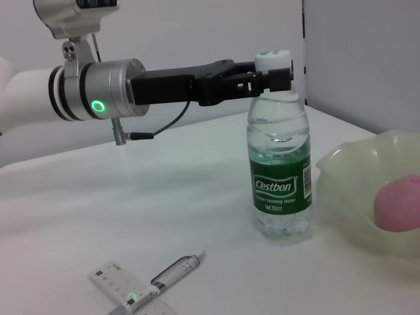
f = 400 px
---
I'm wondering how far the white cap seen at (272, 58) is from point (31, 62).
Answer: It comes to 50.2 centimetres.
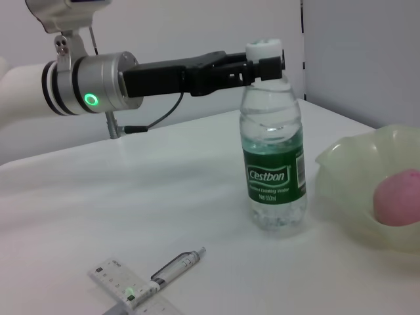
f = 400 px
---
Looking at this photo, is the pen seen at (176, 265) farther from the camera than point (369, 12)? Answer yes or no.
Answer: no
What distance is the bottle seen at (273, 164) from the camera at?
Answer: The depth is 36.8 centimetres.
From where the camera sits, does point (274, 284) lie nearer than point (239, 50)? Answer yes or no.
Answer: yes
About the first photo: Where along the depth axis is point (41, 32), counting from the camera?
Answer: Roughly 66.9 centimetres from the viewpoint.
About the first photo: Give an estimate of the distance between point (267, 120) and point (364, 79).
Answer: About 36.7 centimetres.
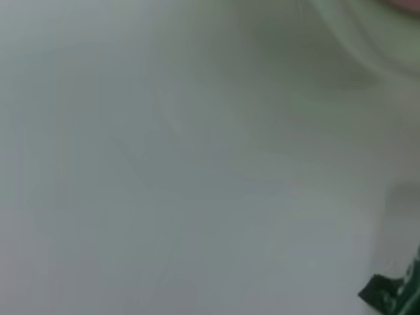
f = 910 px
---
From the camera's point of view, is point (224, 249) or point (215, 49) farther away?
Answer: Point (215, 49) sits farther back.
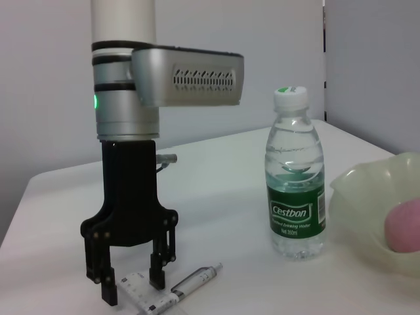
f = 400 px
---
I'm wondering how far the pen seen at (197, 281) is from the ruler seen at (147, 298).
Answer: About 5.2 centimetres apart.
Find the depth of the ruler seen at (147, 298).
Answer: Looks like 37.8 centimetres.
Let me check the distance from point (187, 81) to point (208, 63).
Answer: Approximately 2.3 centimetres.
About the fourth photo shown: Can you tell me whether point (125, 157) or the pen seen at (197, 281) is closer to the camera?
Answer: Point (125, 157) sits closer.
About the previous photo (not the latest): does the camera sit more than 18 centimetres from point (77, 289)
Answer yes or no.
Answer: yes
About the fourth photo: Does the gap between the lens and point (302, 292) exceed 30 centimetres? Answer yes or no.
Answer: yes
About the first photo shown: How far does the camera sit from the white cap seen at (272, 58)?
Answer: 33.8 centimetres.
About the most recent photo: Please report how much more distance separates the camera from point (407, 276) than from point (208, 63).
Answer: It's 6.8 centimetres deeper.
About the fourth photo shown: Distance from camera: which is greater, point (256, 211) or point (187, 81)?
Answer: Point (256, 211) is the more distant one.
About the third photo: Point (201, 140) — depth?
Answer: Estimated at 25.8 centimetres.
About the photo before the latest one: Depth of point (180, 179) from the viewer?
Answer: I'd say 25.1 centimetres.
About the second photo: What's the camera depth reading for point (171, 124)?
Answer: The camera is 80.2 centimetres from point (171, 124).
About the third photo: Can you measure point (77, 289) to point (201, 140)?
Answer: Roughly 5.5 centimetres in a straight line.
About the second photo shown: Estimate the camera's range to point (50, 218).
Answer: Around 50.1 centimetres.
